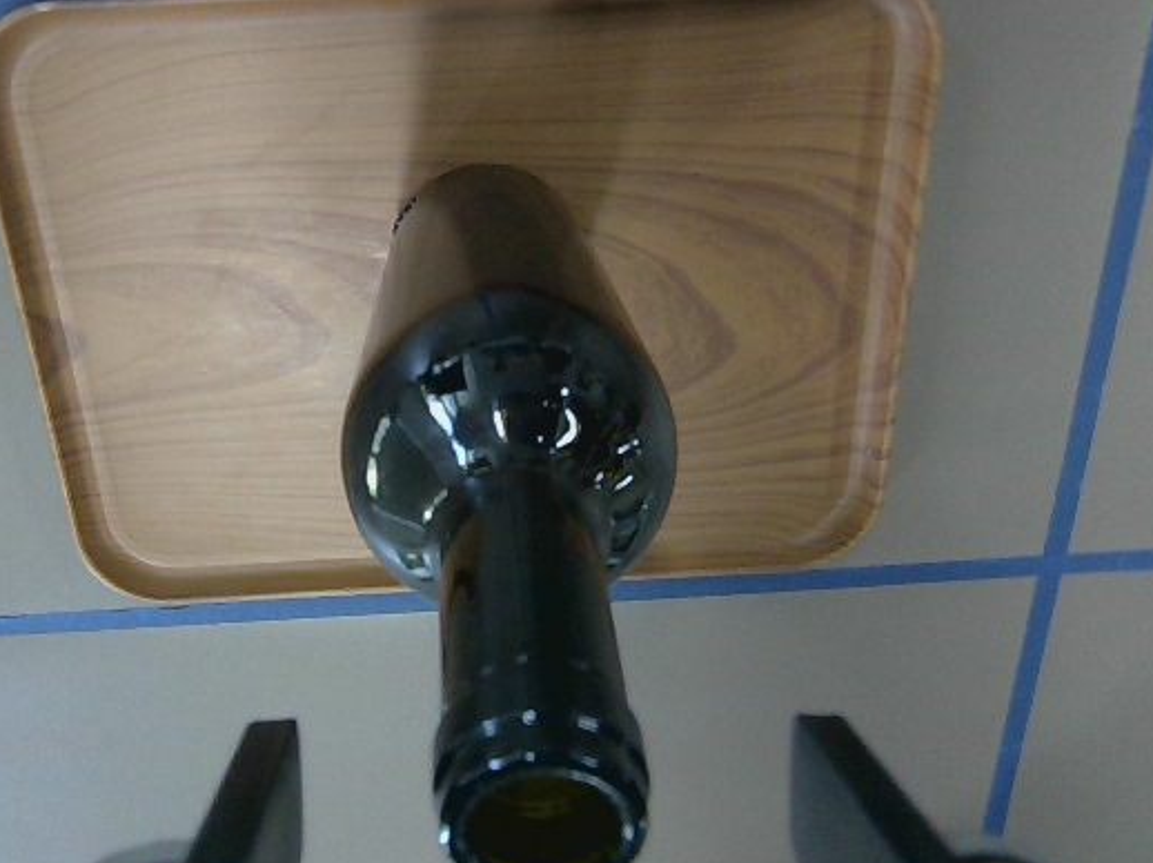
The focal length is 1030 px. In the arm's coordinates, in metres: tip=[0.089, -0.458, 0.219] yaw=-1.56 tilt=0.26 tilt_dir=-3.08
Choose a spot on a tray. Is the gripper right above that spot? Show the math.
Tray: pixel (205, 161)
Spot straight below the gripper: (542, 762)
Gap right in the image ≈ -0.095 m
Gap up in the image ≈ 0.059 m
Image right, in the arm's axes = (cos(yaw), sin(yaw)) = (cos(-1.56), sin(-1.56)) = (0.011, -1.000)
Image up, in the arm's axes = (-sin(yaw), cos(yaw)) = (1.000, 0.011)
Move = gap right × image right + gap up × image up = -0.095 × (0.011, -1.000) + 0.059 × (1.000, 0.011) = (0.058, 0.096) m
Goal = tip + move = (0.089, -0.458) + (0.058, 0.096) = (0.147, -0.362) m
Length of the move = √(0.058² + 0.096²) = 0.112 m
Lined up (within 0.02 m)? 0.112 ≥ 0.02, so no
